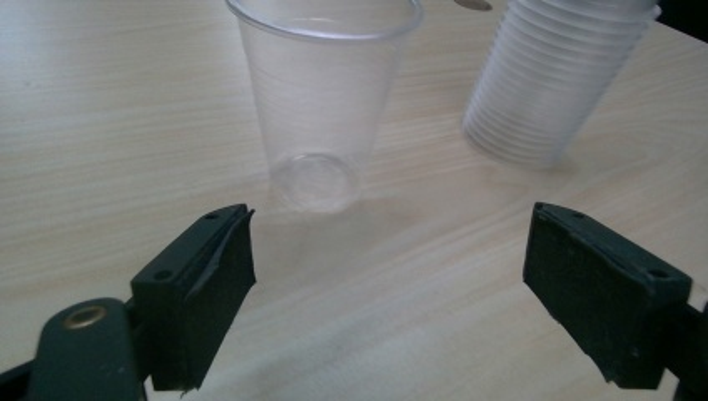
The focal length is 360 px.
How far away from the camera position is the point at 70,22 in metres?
0.29

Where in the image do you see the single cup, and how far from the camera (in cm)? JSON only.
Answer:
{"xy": [321, 101], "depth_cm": 13.5}

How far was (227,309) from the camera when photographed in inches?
3.31

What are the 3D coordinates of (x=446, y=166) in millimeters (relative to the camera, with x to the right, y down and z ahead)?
(57, -21, 223)

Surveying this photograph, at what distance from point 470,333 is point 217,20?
0.32 m

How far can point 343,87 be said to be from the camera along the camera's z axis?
0.13m

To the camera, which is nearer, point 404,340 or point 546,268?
point 546,268

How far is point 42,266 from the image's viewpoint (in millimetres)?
147

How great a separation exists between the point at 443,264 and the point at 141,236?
0.457ft

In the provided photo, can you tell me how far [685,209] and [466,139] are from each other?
140mm

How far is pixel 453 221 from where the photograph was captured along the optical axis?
0.19 metres

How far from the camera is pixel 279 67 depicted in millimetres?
127

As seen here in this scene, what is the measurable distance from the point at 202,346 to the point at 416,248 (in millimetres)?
121

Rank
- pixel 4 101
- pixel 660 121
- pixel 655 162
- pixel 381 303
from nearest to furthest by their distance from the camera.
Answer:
pixel 381 303, pixel 4 101, pixel 655 162, pixel 660 121

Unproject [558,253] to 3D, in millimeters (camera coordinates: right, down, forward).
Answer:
(47, 12, 84)

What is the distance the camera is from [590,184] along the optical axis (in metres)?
0.23

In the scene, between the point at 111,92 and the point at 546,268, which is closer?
the point at 546,268

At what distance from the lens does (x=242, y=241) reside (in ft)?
0.30
